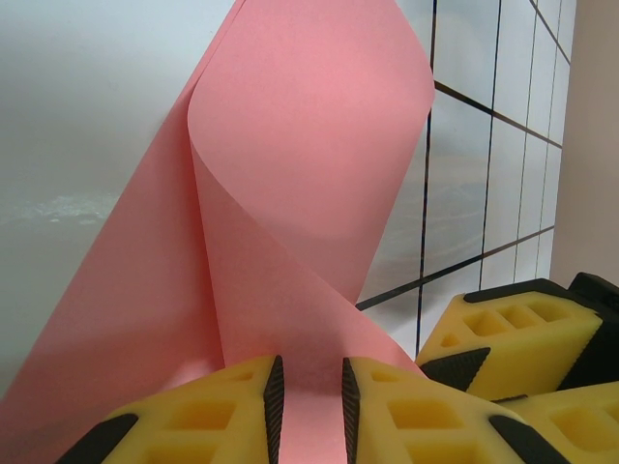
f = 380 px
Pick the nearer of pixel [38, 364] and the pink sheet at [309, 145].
Pixel [38, 364], I think.

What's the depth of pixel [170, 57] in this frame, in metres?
Depth: 0.087 metres.

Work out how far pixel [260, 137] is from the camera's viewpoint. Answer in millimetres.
About 109 millimetres from the camera.

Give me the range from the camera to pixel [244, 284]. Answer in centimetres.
The depth is 9.0 centimetres.

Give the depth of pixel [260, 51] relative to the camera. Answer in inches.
Roughly 4.2 inches from the viewpoint.

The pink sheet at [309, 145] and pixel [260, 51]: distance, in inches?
Around 1.3 inches.

